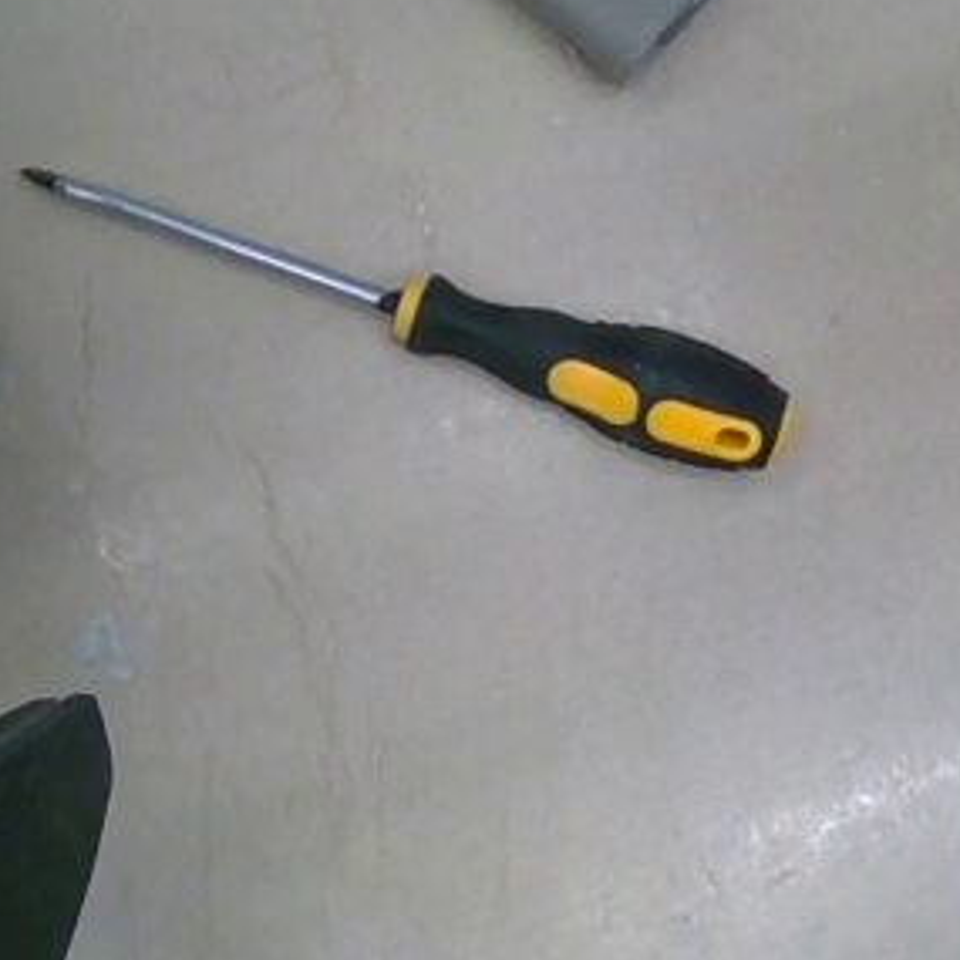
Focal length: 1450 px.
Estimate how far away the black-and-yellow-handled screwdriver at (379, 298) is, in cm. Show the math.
Actual span ~ 19.8 cm
Edge pixels: (36, 184), (790, 435)
Span in pixels = sqrt((790 - 36)**2 + (435 - 184)**2) = 795 px
Depth = focal length * actual span / span in pixels = 1450 * 19.8 / 795 = 36.1 cm
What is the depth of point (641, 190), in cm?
38.2
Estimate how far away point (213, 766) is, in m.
0.370
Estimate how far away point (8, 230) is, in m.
0.361
